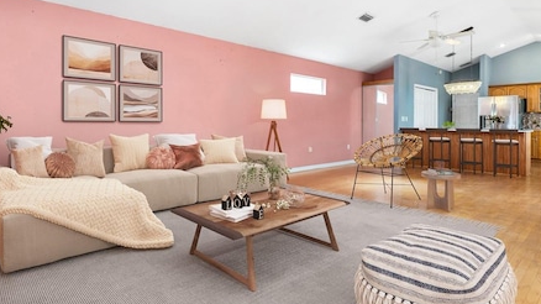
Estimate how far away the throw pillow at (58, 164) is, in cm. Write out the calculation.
Endpoints: (44, 164), (75, 164)
Real size ≈ 31.8 cm
Size in pixels = 75 - 44 = 31 px
Focal length ≈ 330 px
Depth = focal length * real size / size in pixels = 330 * 31.8 / 31 = 338.5 cm
